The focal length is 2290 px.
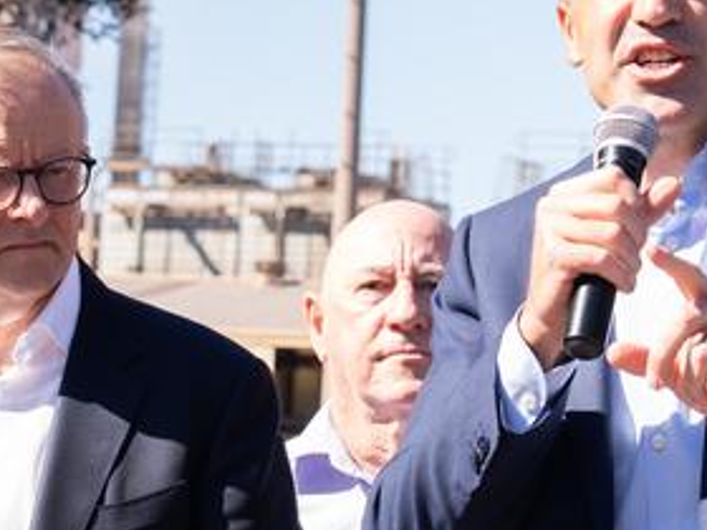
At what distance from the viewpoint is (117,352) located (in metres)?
3.79

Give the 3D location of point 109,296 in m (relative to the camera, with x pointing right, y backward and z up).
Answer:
(-0.41, -3.91, -0.05)

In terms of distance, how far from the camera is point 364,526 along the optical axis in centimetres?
317

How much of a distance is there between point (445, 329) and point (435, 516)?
382mm

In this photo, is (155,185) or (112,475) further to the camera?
(155,185)

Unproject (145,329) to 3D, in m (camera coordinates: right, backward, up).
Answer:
(-0.35, -3.84, -0.11)

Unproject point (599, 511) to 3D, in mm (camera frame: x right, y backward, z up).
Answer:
(320, -2976, -320)

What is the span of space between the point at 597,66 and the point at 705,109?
6.2 inches

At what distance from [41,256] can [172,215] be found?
127 ft

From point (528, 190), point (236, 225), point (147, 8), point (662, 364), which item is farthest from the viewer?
point (236, 225)

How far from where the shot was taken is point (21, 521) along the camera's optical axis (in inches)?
144

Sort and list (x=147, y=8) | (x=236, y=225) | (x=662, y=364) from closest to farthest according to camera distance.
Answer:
(x=662, y=364)
(x=147, y=8)
(x=236, y=225)

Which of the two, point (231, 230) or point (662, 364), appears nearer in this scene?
point (662, 364)

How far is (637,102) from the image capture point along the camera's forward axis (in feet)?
9.87

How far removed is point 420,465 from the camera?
9.84 feet

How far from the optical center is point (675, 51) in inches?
118

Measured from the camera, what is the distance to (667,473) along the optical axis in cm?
297

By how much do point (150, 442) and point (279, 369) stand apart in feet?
90.6

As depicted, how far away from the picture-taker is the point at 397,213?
5116 mm

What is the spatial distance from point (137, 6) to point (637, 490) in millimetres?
18897

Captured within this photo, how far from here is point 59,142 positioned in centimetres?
364

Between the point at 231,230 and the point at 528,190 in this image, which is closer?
the point at 528,190

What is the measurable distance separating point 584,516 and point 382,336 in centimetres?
194
